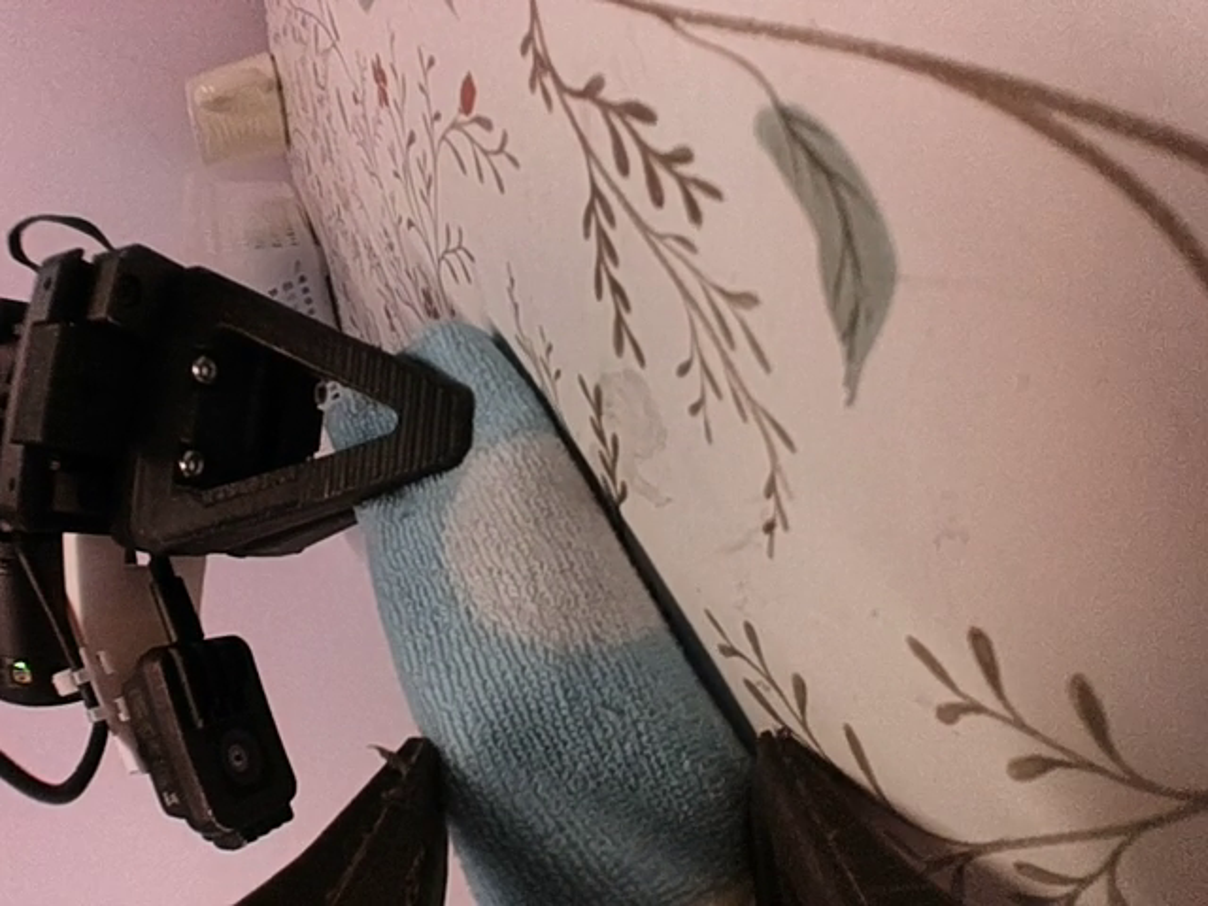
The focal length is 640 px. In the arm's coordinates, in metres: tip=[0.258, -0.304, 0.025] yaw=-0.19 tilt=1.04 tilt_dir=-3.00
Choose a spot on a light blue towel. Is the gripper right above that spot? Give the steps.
Light blue towel: pixel (597, 769)
Spot straight below the gripper: (601, 768)
Offset right in the image ~ 0.001 m
Offset up in the image ~ 0.008 m
Image right, in the arm's axes = (cos(yaw), sin(yaw)) = (cos(-0.19), sin(-0.19)) = (0.982, -0.189)
Image up, in the arm's axes = (-sin(yaw), cos(yaw)) = (0.189, 0.982)
Move = offset right * image right + offset up * image up = 0.001 * (0.982, -0.189) + 0.008 * (0.189, 0.982) = (0.002, 0.008) m
Target = tip + move = (0.258, -0.304) + (0.002, 0.008) = (0.260, -0.296) m
Length of the move = sqrt(0.002**2 + 0.008**2) = 0.008 m
Lined up (within 0.02 m)? 0.008 < 0.02, so yes
